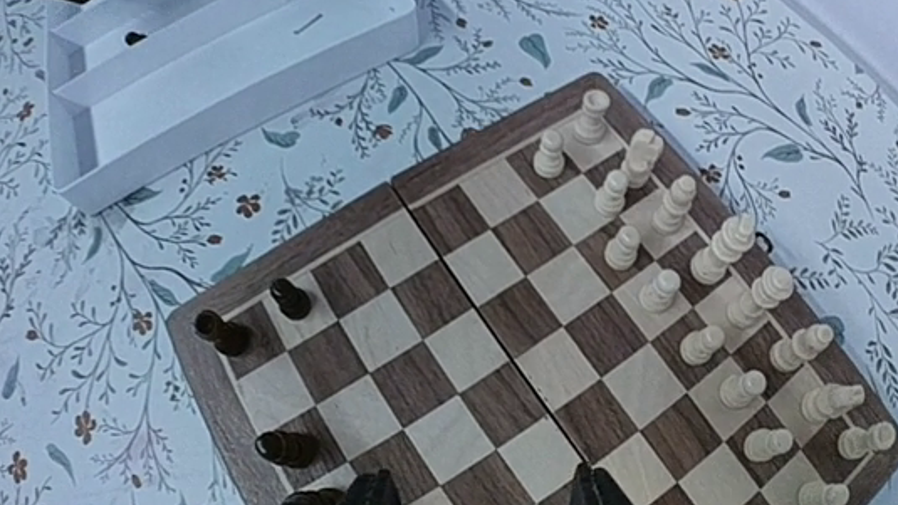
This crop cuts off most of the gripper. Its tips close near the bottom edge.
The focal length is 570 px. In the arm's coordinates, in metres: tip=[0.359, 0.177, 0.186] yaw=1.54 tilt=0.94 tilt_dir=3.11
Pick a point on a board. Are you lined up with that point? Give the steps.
Board: at (472, 356)
Going straight down, the gripper lands at: (484, 491)
Offset right in the image ≈ -0.004 m
Offset up in the image ≈ 0.062 m
Image right, in the arm's axes = (cos(yaw), sin(yaw)) = (cos(1.54), sin(1.54)) = (0.031, 1.000)
Image up, in the arm's axes = (-sin(yaw), cos(yaw)) = (-1.000, 0.031)
Move = offset right × image right + offset up × image up = -0.004 × (0.031, 1.000) + 0.062 × (-1.000, 0.031) = (-0.062, -0.002) m
New position = tip + move = (0.359, 0.177) + (-0.062, -0.002) = (0.297, 0.175) m
Length of the move = √((-0.062)² + (-0.002)²) = 0.062 m
Lined up (within 0.02 m)? 0.062 ≥ 0.02, so no
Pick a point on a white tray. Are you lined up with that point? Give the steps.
White tray: at (222, 64)
Going straight down, the gripper lands at: (484, 491)
Offset right in the image ≈ -0.180 m
Offset up in the image ≈ 0.274 m
Image right, in the arm's axes = (cos(yaw), sin(yaw)) = (cos(1.54), sin(1.54)) = (0.031, 1.000)
Image up, in the arm's axes = (-sin(yaw), cos(yaw)) = (-1.000, 0.031)
Move = offset right × image right + offset up × image up = -0.180 × (0.031, 1.000) + 0.274 × (-1.000, 0.031) = (-0.280, -0.172) m
New position = tip + move = (0.359, 0.177) + (-0.280, -0.172) = (0.079, 0.005) m
Length of the move = √((-0.280)² + (-0.172)²) = 0.329 m
Lined up (within 0.02 m)? 0.329 ≥ 0.02, so no
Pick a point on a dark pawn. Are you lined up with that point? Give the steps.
Dark pawn: at (292, 299)
Going straight down, the gripper lands at: (484, 491)
Offset right in the image ≈ -0.086 m
Offset up in the image ≈ 0.085 m
Image right, in the arm's axes = (cos(yaw), sin(yaw)) = (cos(1.54), sin(1.54)) = (0.031, 1.000)
Image up, in the arm's axes = (-sin(yaw), cos(yaw)) = (-1.000, 0.031)
Move = offset right × image right + offset up × image up = -0.086 × (0.031, 1.000) + 0.085 × (-1.000, 0.031) = (-0.088, -0.083) m
New position = tip + move = (0.359, 0.177) + (-0.088, -0.083) = (0.271, 0.094) m
Length of the move = √((-0.088)² + (-0.083)²) = 0.121 m
Lined up (within 0.02 m)? 0.121 ≥ 0.02, so no
